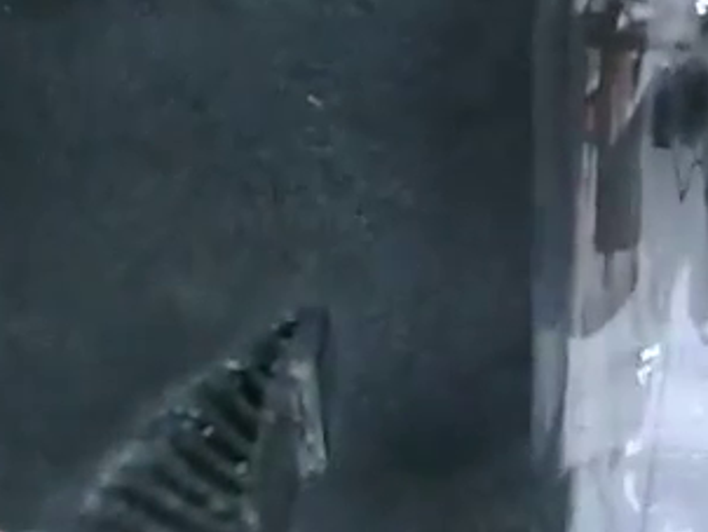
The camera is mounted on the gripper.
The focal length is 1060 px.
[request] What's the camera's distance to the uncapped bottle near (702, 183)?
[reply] In camera coordinates, the uncapped bottle near (702, 183) has a depth of 11.5 centimeters.
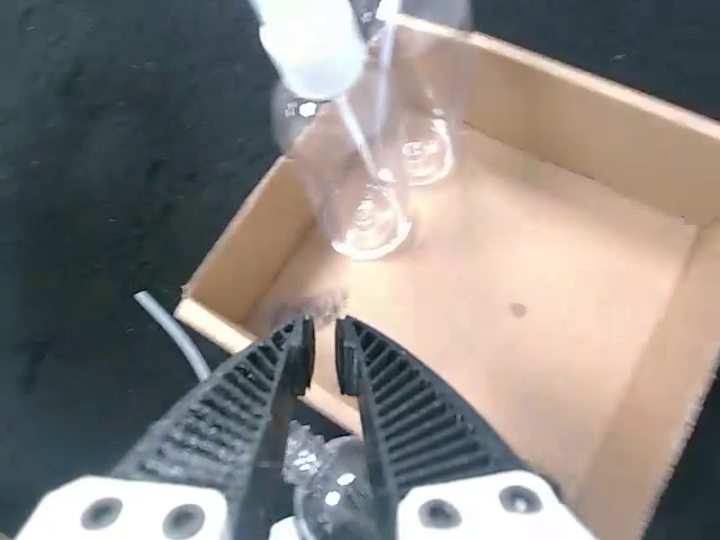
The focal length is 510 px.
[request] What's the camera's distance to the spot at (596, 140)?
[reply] In camera coordinates, the spot at (596, 140) has a depth of 20.1 centimeters.
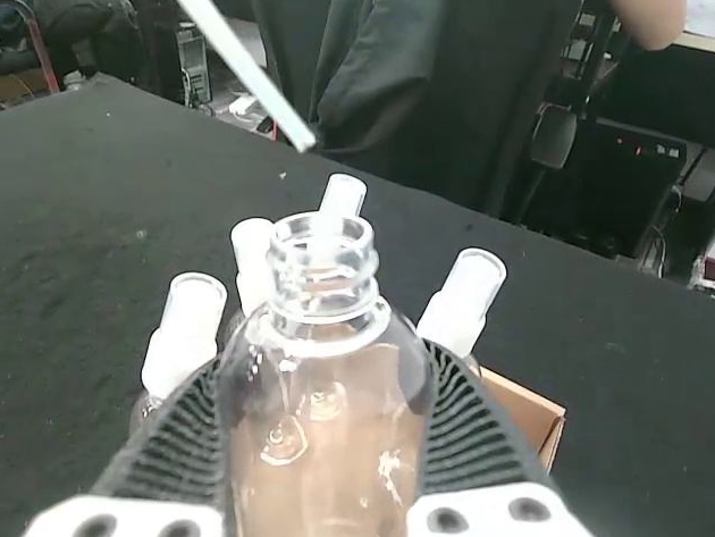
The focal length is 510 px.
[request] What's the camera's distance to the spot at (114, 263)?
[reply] In camera coordinates, the spot at (114, 263) has a depth of 37.2 centimeters.
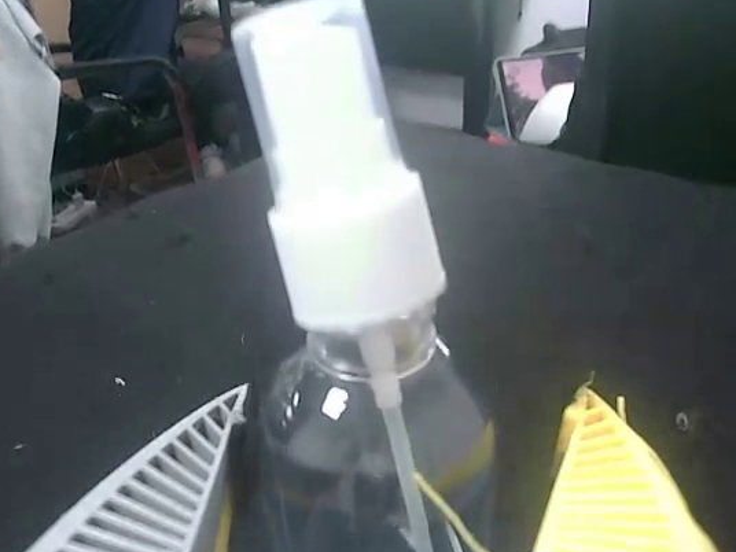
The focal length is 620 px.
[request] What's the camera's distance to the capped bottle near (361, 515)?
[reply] In camera coordinates, the capped bottle near (361, 515) has a depth of 10.6 centimeters.
